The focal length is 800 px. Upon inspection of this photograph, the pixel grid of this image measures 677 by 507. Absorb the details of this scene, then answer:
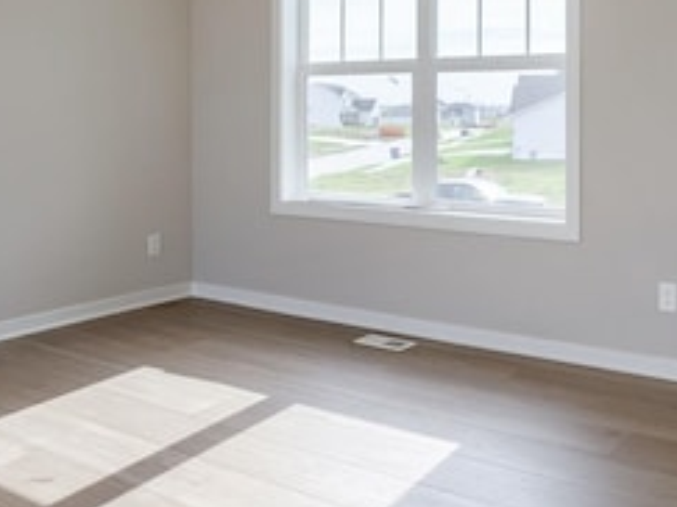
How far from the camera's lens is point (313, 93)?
4.74 metres

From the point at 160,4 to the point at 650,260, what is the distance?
3.27 meters

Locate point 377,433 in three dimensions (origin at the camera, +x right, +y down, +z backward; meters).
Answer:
(0.17, 0.63, -3.05)

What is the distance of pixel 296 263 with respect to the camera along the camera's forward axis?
4.77 metres

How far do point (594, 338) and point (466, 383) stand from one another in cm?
64

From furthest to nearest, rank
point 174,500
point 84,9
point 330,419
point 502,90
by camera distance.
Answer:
1. point 84,9
2. point 502,90
3. point 330,419
4. point 174,500

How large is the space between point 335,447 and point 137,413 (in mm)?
869

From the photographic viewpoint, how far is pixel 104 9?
471 centimetres

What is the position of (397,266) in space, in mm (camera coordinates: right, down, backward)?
(330, 56, -4300)

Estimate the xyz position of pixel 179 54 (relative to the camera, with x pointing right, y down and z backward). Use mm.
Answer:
(-941, -1241, -5102)

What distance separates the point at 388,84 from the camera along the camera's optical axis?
4.37m

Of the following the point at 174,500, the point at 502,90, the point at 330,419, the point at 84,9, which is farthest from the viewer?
the point at 84,9

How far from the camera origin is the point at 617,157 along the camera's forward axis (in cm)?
341

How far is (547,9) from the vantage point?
11.9 feet

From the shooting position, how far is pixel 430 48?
4111 mm

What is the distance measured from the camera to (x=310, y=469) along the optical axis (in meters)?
2.81

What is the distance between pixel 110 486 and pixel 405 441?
938mm

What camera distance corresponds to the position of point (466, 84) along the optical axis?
4.01 meters

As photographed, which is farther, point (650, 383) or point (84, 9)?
point (84, 9)

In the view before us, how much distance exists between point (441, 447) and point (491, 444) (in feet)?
0.57

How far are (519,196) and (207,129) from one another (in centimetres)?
214

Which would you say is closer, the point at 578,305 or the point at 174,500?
the point at 174,500
